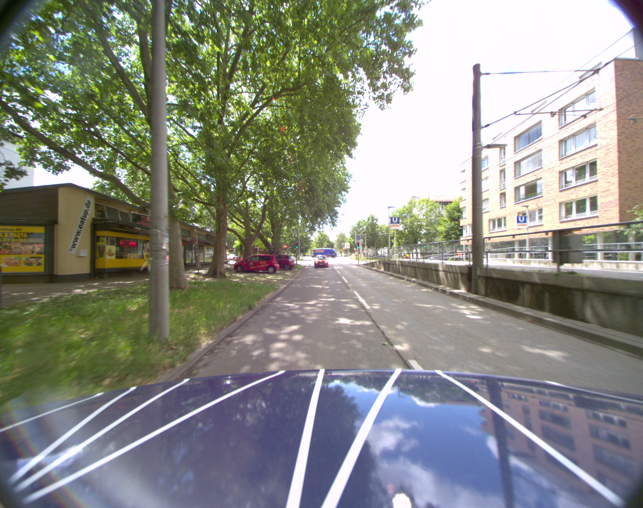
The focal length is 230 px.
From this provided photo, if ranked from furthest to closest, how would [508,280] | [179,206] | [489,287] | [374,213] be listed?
1. [374,213]
2. [179,206]
3. [489,287]
4. [508,280]

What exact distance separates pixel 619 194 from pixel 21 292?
33352 mm

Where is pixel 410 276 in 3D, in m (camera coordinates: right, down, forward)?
(4.81, 1.11, 12.34)

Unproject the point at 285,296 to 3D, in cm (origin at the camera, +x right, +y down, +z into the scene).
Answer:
(-153, 164, 919)

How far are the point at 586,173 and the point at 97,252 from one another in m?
33.9

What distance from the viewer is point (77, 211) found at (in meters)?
10.4

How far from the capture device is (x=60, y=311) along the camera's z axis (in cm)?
546

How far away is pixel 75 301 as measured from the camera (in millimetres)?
6733

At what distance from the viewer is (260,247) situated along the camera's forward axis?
51.9m

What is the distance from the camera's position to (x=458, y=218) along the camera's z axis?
36.4 m

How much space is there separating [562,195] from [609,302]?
78.4ft

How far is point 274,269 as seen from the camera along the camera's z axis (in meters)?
17.7

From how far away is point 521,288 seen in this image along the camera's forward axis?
5.37 meters

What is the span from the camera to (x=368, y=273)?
18.0m

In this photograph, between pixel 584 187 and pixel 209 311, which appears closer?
pixel 209 311

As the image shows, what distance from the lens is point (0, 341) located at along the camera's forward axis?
348 cm

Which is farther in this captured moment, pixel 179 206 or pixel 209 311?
pixel 179 206

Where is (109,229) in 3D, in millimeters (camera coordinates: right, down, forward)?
(-10563, -1338, 11191)

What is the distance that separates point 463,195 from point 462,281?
3583 cm

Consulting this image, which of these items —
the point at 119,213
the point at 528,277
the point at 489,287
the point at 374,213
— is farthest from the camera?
the point at 374,213

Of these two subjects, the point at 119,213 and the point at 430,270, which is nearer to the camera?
the point at 430,270

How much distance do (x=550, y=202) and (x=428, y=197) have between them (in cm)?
3242

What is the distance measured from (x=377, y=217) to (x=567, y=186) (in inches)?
2257
